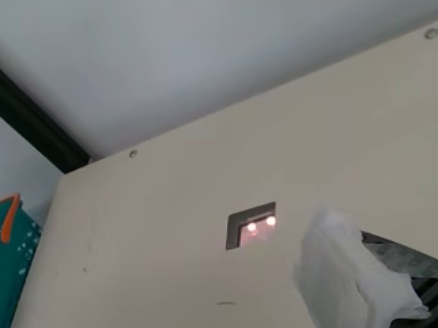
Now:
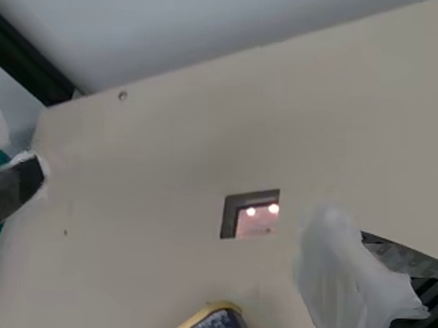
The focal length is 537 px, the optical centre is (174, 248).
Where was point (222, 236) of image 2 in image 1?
[227, 247]
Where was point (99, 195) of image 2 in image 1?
[116, 234]
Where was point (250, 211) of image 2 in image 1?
[251, 226]
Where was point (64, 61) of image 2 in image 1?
[80, 133]
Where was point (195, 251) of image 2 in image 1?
[204, 265]
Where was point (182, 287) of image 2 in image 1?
[195, 296]
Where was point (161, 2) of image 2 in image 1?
[162, 72]
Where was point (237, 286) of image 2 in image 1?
[243, 287]
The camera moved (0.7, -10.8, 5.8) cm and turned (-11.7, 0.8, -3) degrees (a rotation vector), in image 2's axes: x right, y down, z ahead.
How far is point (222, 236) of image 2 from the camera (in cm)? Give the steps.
Match in image 1: (227, 247)
Lens distortion: small
Corrected for the turn = (227, 247) rotated by (11.7, -0.8, 3) degrees = (223, 139)
Parallax in y = 139 - 236 = -97 px
Pixels from centre = 139 - 248 = -109 px
Depth = (focal length * move down - pixels from centre * move ahead) / parallax = (537 * (-10.8) - (-109) * 5.8) / (-97) = (-5799.6 - (-632.2)) / (-97) = -5167.4 / (-97) = 53.3 cm
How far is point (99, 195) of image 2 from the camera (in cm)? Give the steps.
Match in image 1: (116, 234)
Lens distortion: small
Corrected for the turn = (116, 234) rotated by (11.7, -0.8, 3) degrees = (110, 119)
Parallax in y = 119 - 195 = -76 px
Pixels from centre = 119 - 248 = -129 px
Depth = (focal length * move down - pixels from centre * move ahead) / parallax = (537 * (-10.8) - (-129) * 5.8) / (-76) = (-5799.6 - (-748.2)) / (-76) = -5051.4 / (-76) = 66.5 cm
